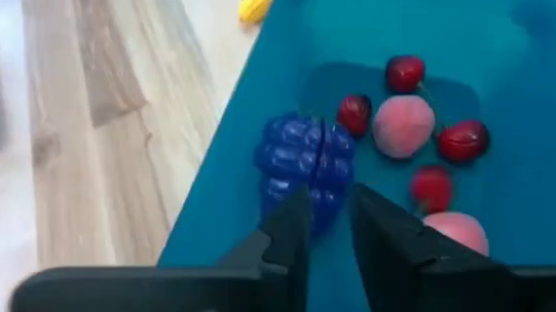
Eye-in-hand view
When the red toy strawberry at pixel 462,140 is dragged toward the photo's centre, which side of it trails, left or right? Format: JSON
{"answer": "right"}
If the centre marker had to be moved to sit on the red toy strawberry at pixel 462,140, should the marker go left or right? Format: JSON
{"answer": "right"}
